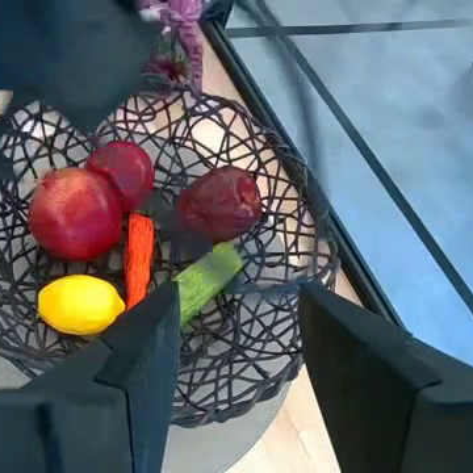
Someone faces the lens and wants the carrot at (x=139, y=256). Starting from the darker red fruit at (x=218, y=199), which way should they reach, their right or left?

Right

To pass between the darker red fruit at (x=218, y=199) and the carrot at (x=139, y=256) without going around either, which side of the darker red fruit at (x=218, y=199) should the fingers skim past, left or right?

Left

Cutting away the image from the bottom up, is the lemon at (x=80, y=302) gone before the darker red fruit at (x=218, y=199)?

Yes

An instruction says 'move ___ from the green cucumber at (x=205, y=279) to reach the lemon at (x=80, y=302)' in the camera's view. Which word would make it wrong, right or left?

Right

